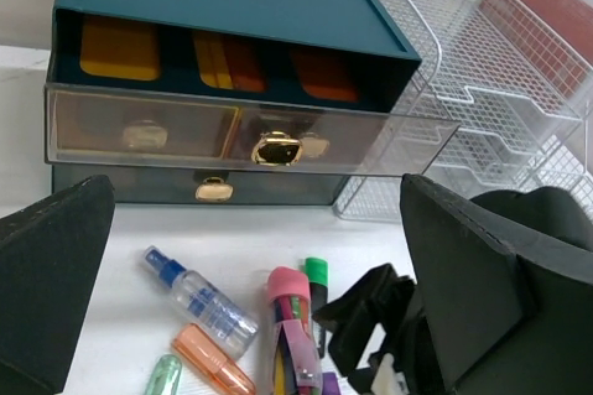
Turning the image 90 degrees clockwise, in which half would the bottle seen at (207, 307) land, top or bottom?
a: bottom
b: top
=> b: top
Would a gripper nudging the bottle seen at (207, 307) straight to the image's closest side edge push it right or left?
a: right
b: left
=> b: left
